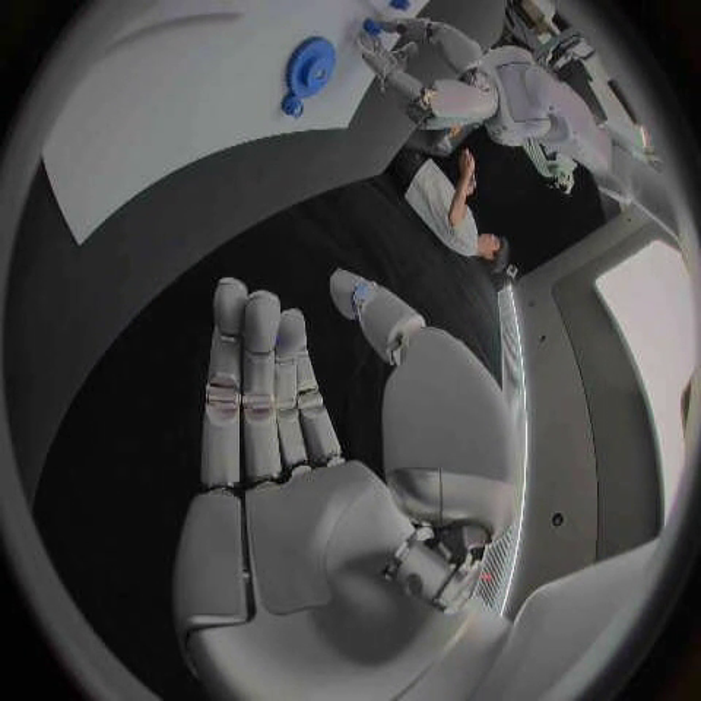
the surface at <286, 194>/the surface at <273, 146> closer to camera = The surface at <273, 146>.
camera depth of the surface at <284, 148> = 21.5 centimetres.
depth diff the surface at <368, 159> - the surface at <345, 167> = 6.5 centimetres.
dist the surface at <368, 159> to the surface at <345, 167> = 12.7 centimetres.
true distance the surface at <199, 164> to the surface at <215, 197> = 5.7 centimetres.
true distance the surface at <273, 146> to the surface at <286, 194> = 13.0 centimetres.
